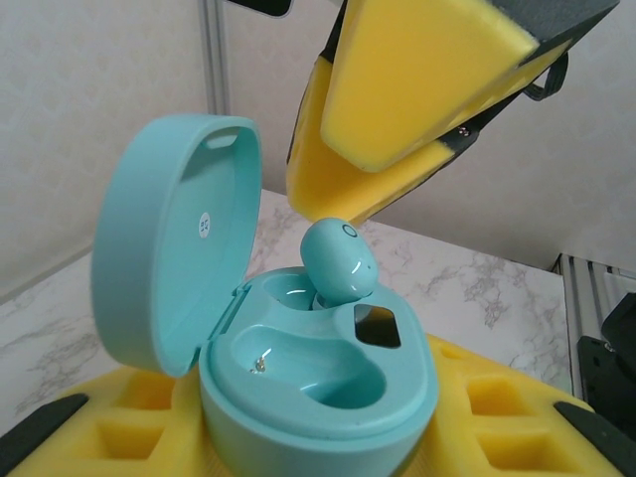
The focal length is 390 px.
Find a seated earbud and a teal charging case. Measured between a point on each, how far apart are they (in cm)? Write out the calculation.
Seated earbud: at (339, 260), depth ≈ 8.3 cm
Teal charging case: at (325, 392), depth ≈ 6.4 cm
Gap in the image plane ≈ 2.1 cm
Depth gap = 8.3 − 6.4 = 1.9 cm
Total distance = √(gap in the image plane² + depth gap²) = √(2.1² + 1.9²) = 2.8 cm
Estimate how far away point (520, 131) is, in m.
0.63
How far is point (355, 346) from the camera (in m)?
0.07
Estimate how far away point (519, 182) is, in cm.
66.5
